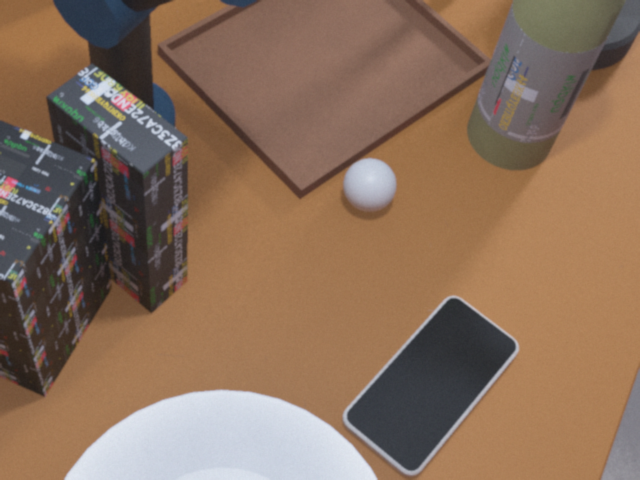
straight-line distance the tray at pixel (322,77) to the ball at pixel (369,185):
14.6 centimeters
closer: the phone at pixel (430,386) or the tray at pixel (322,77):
The phone
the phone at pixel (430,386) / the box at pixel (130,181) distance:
27.4 centimeters
